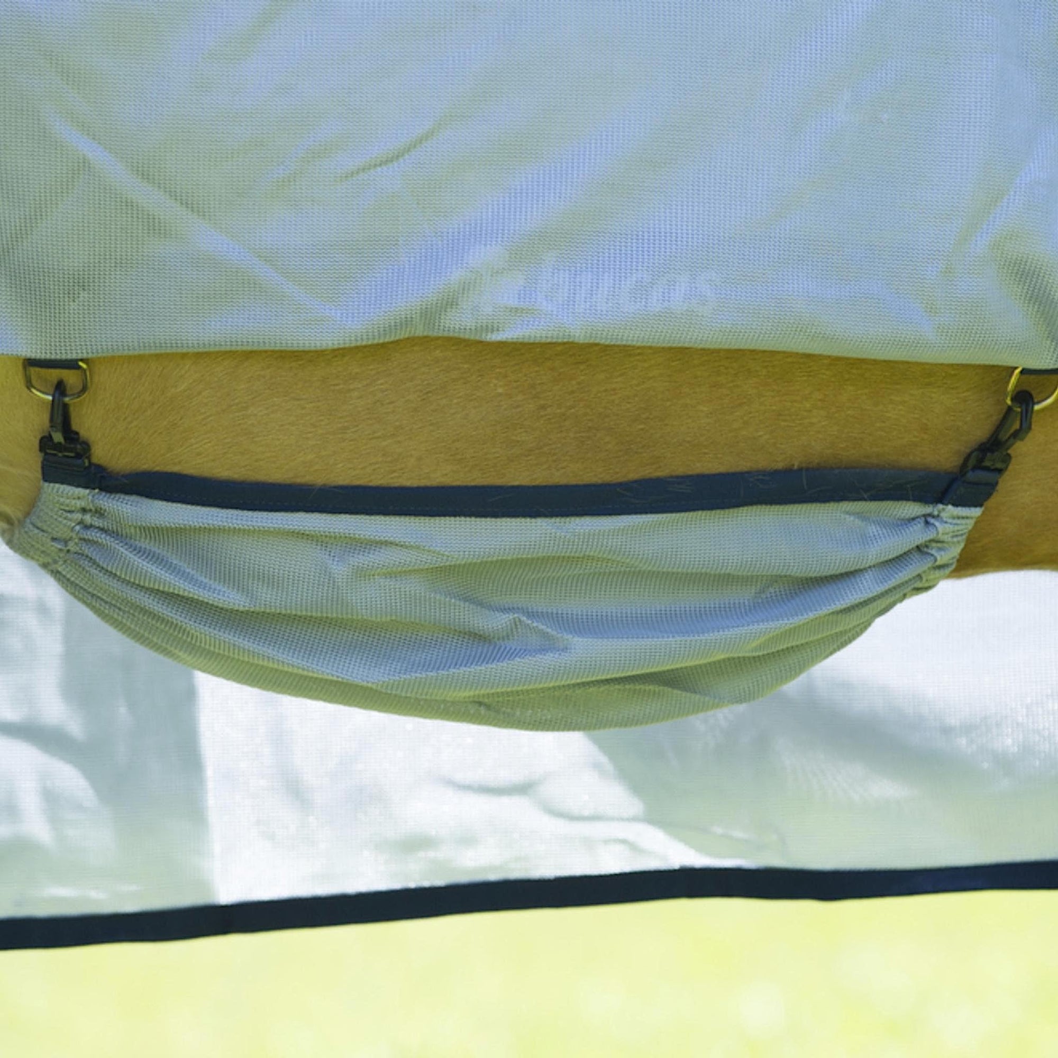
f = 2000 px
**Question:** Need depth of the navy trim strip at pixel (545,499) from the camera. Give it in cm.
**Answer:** 107.4 centimeters

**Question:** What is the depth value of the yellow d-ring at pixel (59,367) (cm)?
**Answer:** 104.4 centimeters

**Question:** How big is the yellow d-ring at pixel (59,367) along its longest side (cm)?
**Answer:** 3.5 centimeters

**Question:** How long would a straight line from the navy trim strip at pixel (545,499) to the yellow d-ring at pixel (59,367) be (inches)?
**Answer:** 10.4 inches

